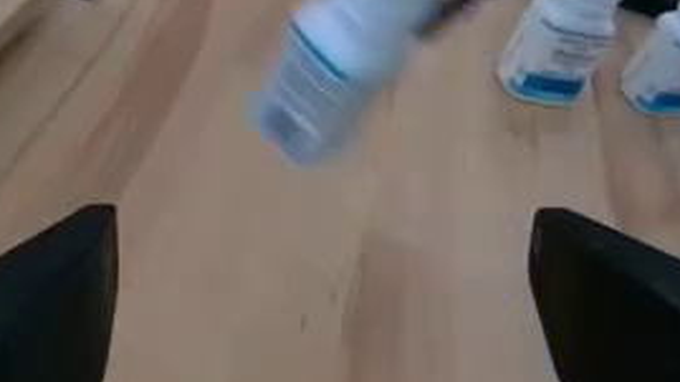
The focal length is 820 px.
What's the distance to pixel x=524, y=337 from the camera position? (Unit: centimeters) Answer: 37.9 cm.
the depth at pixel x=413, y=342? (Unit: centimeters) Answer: Roughly 35.5 cm from the viewpoint.
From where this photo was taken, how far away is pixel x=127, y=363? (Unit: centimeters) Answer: Roughly 30.2 cm from the viewpoint.
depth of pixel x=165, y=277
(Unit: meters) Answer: Estimated at 0.337 m.
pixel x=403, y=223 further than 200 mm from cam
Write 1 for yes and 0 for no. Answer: 1
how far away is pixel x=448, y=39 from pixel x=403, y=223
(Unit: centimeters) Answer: roughly 20.1 cm
